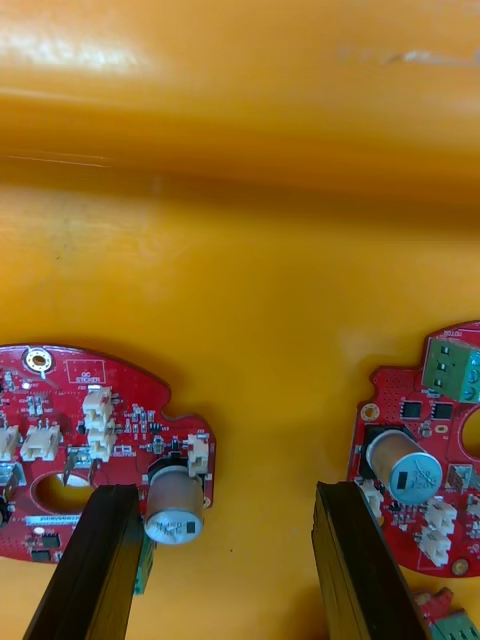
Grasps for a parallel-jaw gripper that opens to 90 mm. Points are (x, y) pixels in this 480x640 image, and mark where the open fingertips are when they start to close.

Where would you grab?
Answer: [[393, 527], [471, 524]]

